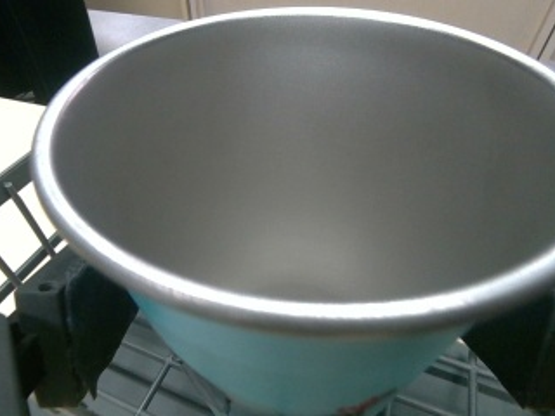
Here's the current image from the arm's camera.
By my estimate, the surface at (33,51) is 109.4 centimetres from the camera.
Out of the surface at (215,129) and the surface at (533,361), the one further from the camera is the surface at (215,129).
The z-distance from the camera to the surface at (368,196) is 10.6 centimetres.
The distance of the surface at (541,328) from the surface at (19,250) is about 28.0 centimetres.
